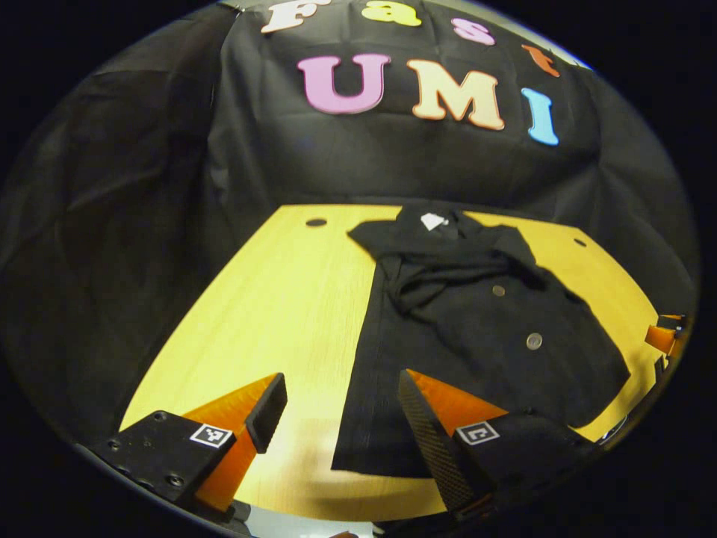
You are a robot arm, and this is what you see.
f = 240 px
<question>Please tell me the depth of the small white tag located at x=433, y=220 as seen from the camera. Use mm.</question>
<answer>502 mm</answer>
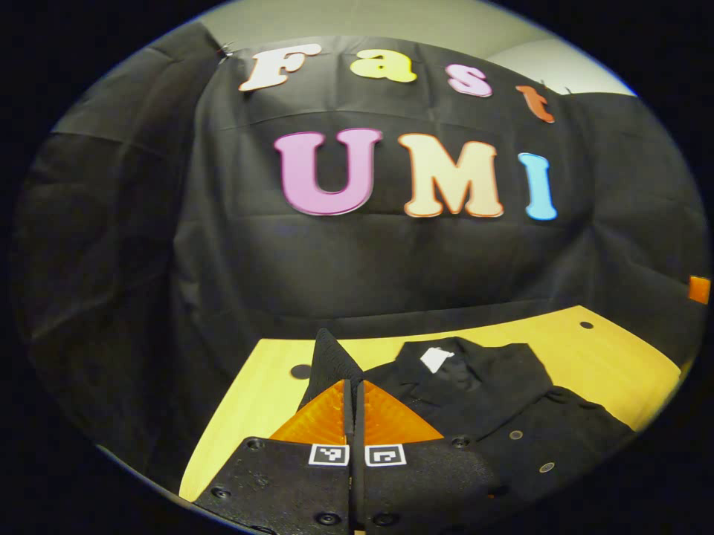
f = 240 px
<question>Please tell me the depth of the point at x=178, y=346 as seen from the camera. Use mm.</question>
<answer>512 mm</answer>
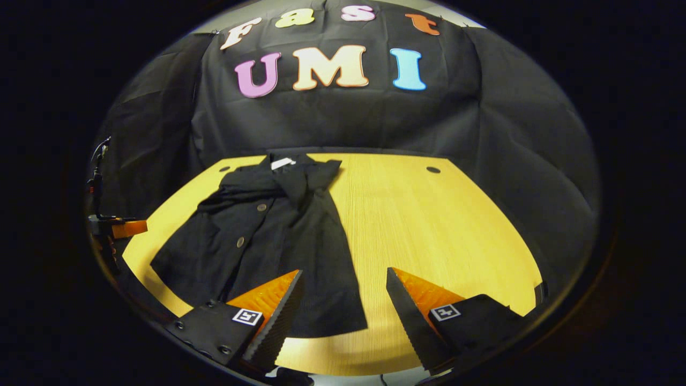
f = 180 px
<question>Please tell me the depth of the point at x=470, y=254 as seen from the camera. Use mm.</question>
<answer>246 mm</answer>
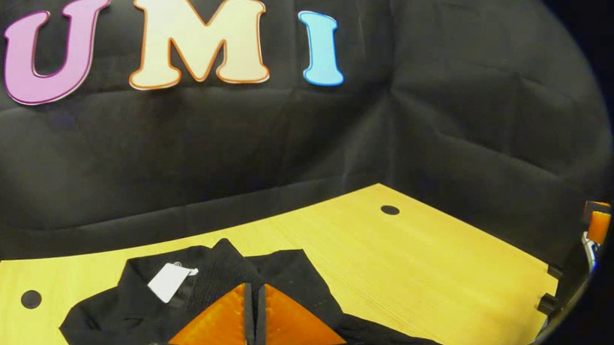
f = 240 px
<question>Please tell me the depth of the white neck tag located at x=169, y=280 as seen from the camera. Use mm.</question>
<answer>267 mm</answer>
